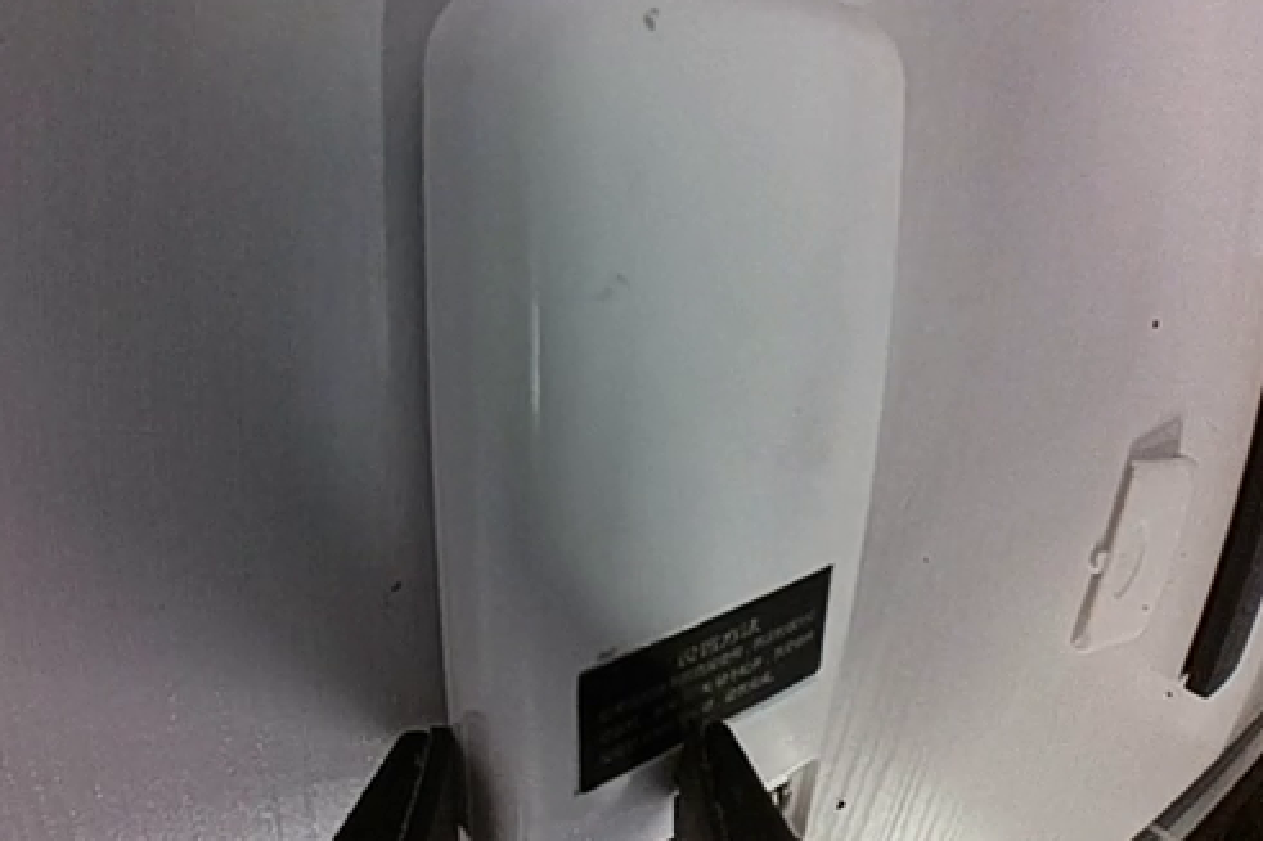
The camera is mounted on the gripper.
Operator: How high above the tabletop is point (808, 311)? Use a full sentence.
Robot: Point (808, 311) is 1.8 centimeters above the tabletop.
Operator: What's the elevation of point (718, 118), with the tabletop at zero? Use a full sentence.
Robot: Point (718, 118) is 2.0 centimeters above the tabletop.
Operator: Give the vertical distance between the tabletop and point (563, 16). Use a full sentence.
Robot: Point (563, 16) is 2.0 centimeters above the tabletop.
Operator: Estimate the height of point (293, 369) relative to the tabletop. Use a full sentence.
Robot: Relative to the tabletop, the height of point (293, 369) is 0.0 centimeters.
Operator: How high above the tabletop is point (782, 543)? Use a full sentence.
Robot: Relative to the tabletop, the height of point (782, 543) is 1.9 centimeters.
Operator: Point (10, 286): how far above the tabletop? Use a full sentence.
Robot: Point (10, 286) is 0.0 centimeters above the tabletop.
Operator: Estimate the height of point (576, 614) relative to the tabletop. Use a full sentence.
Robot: Measured up from the tabletop, point (576, 614) is at 2.1 centimeters.
